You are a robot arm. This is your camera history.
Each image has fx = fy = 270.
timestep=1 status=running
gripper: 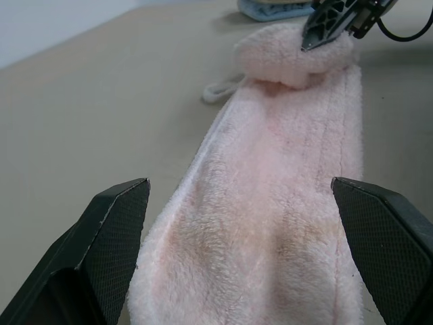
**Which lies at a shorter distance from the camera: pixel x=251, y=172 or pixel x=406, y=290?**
pixel x=406, y=290

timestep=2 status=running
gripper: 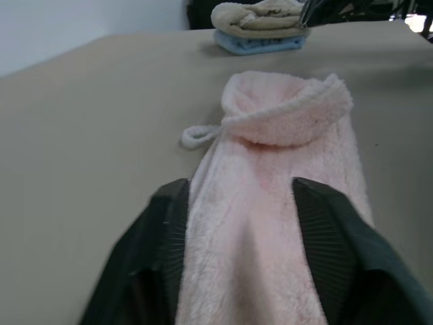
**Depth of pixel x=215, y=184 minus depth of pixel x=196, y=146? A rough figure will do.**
-9 centimetres

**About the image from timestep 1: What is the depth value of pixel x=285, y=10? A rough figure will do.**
48 centimetres

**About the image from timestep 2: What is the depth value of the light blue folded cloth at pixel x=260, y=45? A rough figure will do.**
48 centimetres

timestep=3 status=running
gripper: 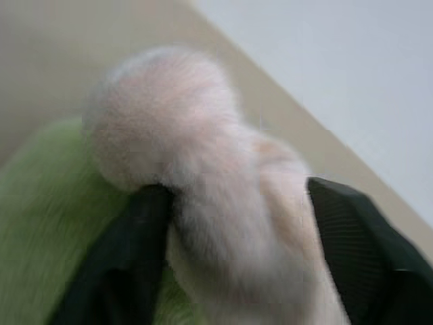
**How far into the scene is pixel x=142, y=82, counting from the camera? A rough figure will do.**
8 centimetres

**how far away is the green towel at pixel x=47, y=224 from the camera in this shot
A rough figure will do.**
9 centimetres

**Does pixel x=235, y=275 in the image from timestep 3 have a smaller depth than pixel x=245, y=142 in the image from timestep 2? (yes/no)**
yes

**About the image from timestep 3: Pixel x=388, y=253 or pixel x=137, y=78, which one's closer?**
pixel x=388, y=253

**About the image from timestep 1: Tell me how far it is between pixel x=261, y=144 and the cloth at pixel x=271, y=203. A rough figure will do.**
6 centimetres

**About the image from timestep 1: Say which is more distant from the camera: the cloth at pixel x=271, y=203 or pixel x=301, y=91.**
pixel x=301, y=91

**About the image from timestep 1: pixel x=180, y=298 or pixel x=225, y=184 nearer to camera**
pixel x=180, y=298

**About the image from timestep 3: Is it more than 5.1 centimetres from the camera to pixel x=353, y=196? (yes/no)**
yes

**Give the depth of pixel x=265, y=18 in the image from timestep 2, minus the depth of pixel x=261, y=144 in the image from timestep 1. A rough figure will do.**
27 centimetres

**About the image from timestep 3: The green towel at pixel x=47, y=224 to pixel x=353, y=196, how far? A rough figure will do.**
10 centimetres

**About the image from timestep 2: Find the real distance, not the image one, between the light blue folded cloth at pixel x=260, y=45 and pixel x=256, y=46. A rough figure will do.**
1 centimetre

